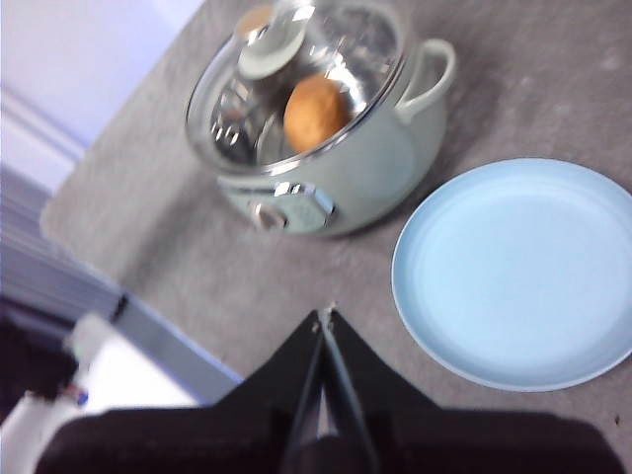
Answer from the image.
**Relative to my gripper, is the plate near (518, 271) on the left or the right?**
right

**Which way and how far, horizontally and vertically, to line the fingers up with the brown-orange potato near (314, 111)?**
0.8 cm left and 2.8 cm up

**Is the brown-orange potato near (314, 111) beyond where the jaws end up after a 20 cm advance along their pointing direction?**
yes

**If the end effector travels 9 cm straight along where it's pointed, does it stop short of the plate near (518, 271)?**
yes

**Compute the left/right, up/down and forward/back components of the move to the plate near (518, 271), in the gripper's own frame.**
16.2 cm right, 8.9 cm down and 21.9 cm forward

